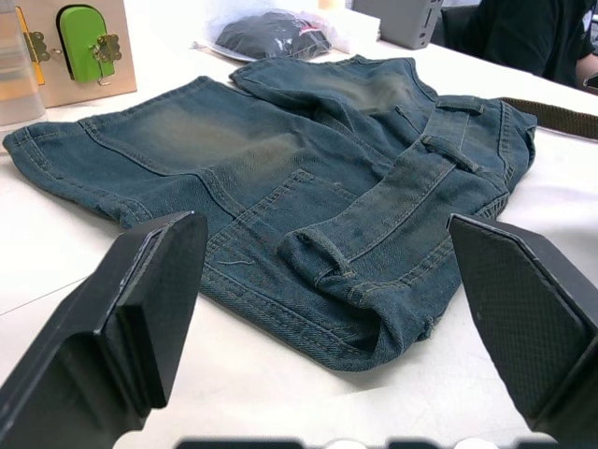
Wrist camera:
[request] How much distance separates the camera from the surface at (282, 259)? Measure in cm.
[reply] That's 24.7 centimetres.
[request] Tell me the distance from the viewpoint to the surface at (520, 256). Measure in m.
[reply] Close to 0.071 metres.
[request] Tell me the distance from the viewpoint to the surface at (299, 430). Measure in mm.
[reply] 173 millimetres.
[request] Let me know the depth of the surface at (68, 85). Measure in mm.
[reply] The surface at (68, 85) sits about 388 millimetres away.
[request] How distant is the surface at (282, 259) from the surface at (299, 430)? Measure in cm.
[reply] Approximately 10.5 centimetres.
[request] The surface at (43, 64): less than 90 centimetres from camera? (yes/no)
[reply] yes
